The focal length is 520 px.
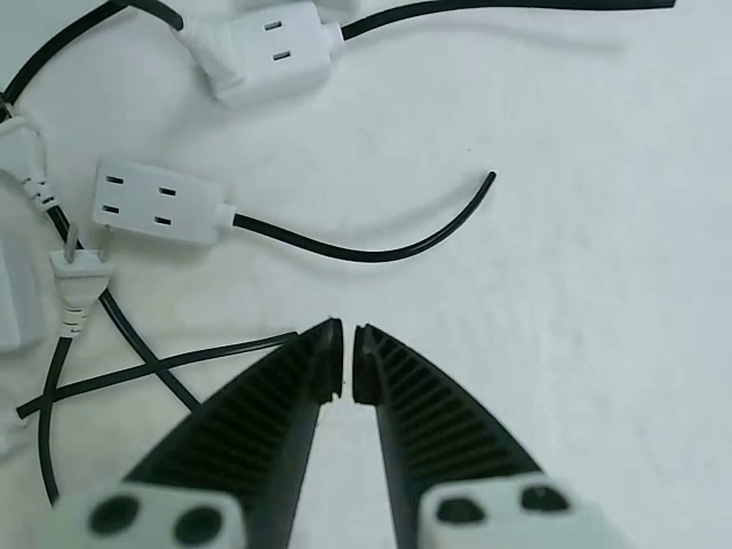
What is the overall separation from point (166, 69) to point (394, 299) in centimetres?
14.0

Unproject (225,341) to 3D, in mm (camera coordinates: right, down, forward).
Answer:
(-60, 34, 234)

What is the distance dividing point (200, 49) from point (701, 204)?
0.682ft

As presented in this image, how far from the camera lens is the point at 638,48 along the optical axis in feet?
0.706

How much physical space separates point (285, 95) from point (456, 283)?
0.110 meters

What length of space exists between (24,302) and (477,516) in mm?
219

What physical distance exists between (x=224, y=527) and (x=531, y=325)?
0.181 meters

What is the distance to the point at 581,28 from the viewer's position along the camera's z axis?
21.6 centimetres

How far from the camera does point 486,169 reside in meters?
0.222

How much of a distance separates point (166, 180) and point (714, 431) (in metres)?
0.256

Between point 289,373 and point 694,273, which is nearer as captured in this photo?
point 289,373

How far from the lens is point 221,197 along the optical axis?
0.703 feet

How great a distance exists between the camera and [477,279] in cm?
22.6

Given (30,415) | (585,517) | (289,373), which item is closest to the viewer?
(585,517)

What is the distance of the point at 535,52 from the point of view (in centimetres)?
21.7

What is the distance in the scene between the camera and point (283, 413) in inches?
3.95

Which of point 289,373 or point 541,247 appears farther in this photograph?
point 541,247

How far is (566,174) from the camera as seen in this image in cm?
22.1

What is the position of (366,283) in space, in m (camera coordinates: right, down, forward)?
(0.003, 0.007, 0.229)

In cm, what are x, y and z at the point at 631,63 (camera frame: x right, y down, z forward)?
(11.3, -8.4, 21.6)

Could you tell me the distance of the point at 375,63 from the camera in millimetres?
221

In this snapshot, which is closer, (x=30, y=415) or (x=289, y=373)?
(x=289, y=373)

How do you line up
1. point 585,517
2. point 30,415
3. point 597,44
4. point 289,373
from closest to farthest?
point 585,517 → point 289,373 → point 597,44 → point 30,415
